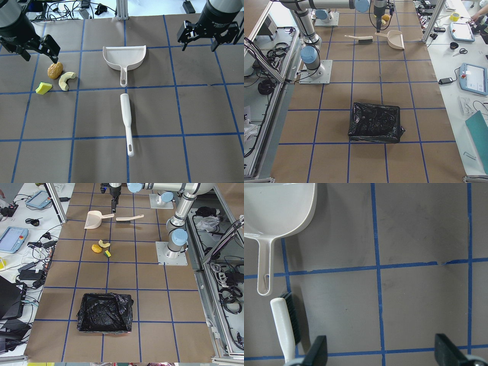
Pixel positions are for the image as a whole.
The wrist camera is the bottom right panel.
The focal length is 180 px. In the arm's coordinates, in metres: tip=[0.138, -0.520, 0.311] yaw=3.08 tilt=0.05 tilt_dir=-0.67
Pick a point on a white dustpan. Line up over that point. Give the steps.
White dustpan: pixel (278, 206)
Where the gripper would land: (376, 288)
Offset right in the picture ≈ -0.247 m
Offset up in the picture ≈ 0.216 m
Picture right, in the arm's axes = (cos(yaw), sin(yaw)) = (cos(3.08), sin(3.08)) = (-0.998, 0.062)
Picture up, in the arm's axes = (-sin(yaw), cos(yaw)) = (-0.062, -0.998)
Move = offset right × picture right + offset up × picture up = -0.247 × (-0.998, 0.062) + 0.216 × (-0.062, -0.998) = (0.233, -0.231) m
Target = tip + move = (0.138, -0.520) + (0.233, -0.231) = (0.371, -0.751) m
Length of the move = √(0.233² + (-0.231)²) = 0.328 m
Lined up before moving (within 0.02 m)? 0.328 ≥ 0.02, so no
